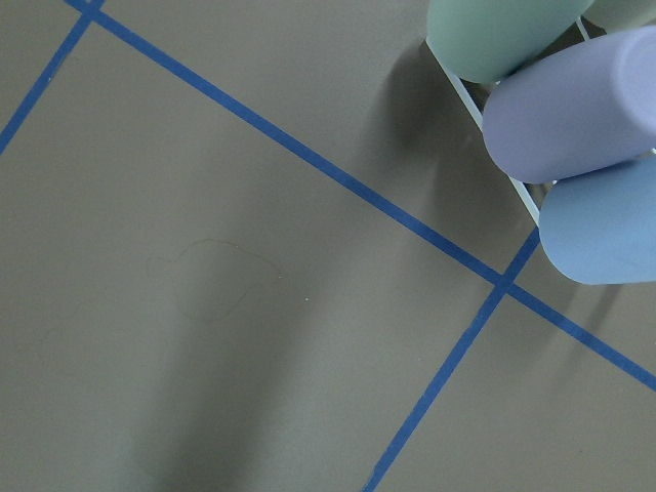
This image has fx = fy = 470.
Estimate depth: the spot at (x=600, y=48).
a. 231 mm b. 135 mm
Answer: a.
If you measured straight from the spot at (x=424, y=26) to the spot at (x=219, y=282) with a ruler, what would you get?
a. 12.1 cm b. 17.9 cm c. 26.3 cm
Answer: c.
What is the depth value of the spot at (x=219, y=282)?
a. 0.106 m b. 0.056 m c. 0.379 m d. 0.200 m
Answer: c.
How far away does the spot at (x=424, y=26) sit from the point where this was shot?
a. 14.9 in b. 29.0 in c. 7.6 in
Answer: a.
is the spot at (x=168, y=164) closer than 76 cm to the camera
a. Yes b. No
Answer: a.
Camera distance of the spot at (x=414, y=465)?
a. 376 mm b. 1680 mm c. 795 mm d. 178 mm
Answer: a.
